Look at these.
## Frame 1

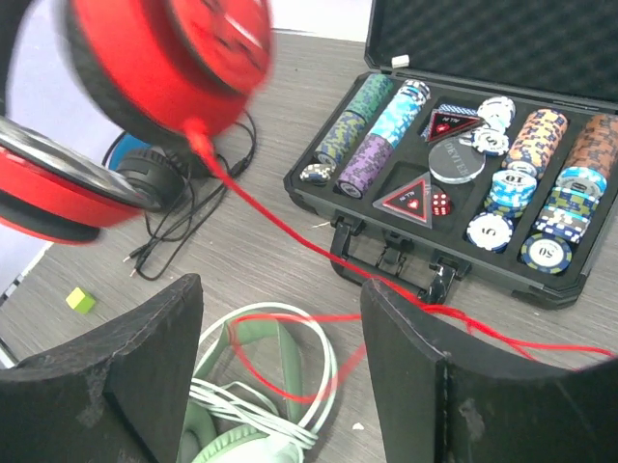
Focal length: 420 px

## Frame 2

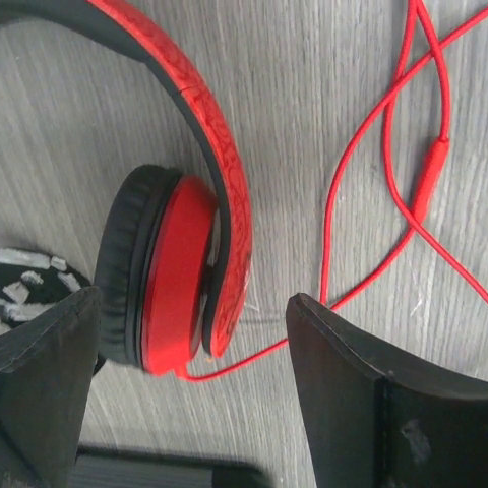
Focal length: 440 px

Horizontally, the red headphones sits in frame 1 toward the left.
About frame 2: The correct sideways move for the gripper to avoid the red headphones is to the right.
